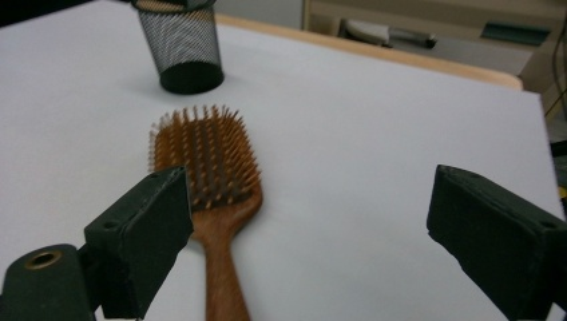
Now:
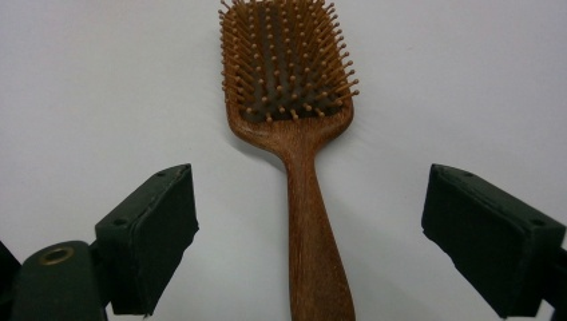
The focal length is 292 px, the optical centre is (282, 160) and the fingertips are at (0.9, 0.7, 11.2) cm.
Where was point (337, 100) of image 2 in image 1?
[245, 188]
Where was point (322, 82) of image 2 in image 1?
[232, 175]
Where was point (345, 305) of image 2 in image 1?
out of view
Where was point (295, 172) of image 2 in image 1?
[211, 253]
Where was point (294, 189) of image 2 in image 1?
[211, 268]
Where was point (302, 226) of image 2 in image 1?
[216, 301]
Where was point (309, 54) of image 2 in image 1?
[218, 155]
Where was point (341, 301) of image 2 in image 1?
out of view
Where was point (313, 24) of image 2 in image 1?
[221, 134]
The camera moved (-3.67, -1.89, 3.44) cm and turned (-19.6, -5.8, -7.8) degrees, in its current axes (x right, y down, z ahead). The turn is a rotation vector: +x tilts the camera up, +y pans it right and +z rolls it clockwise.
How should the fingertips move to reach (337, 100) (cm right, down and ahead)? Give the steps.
Same point in image 1: (245, 188)
Lens distortion: small
With the camera's turn undone = (245, 188) rotated by (19.6, 5.8, 7.8) degrees = (278, 84)
Parallax in x = 278 - 337 = -59 px
Pixels from centre = 278 - 282 = -4 px
Depth = (focal length * move right - pixels from centre * move ahead) / parallax = (292 * (-3.67) - (-4) * 3.44) / (-59) = (-1071.64 - (-13.76)) / (-59) = -1057.88 / (-59) = 17.9 cm
Right of the camera = (x - centre x) * depth / focal length = (337 - 282) * 17.9 / 292 = 3.4 cm
Down from the camera = (y - centre y) * depth / focal length = (100 - 160) * 17.9 / 292 = -3.7 cm
From the fingertips = (right, down, depth) - fingertips = (3.4, -3.7, 17.9) - (0.9, 0.7, 11.2) = (2.5, -4.4, 6.7) cm
If I closed now, would that point be between the fingertips? no
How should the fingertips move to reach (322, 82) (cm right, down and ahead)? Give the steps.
Same point in image 1: (232, 175)
Lens distortion: small
With the camera's turn undone = (232, 175) rotated by (19.6, 5.8, 7.8) degrees = (266, 68)
Parallax in x = 266 - 322 = -56 px
Pixels from centre = 266 - 282 = -16 px
Depth = (focal length * move right - pixels from centre * move ahead) / parallax = (292 * (-3.67) - (-16) * 3.44) / (-56) = (-1071.64 - (-55.04)) / (-56) = -1016.6 / (-56) = 18.2 cm
Right of the camera = (x - centre x) * depth / focal length = (322 - 282) * 18.2 / 292 = 2.5 cm
Down from the camera = (y - centre y) * depth / focal length = (82 - 160) * 18.2 / 292 = -4.9 cm
From the fingertips = (right, down, depth) - fingertips = (2.5, -4.9, 18.2) - (0.9, 0.7, 11.2) = (1.6, -5.6, 7.0) cm
If I closed now, would that point be between the fingertips? no
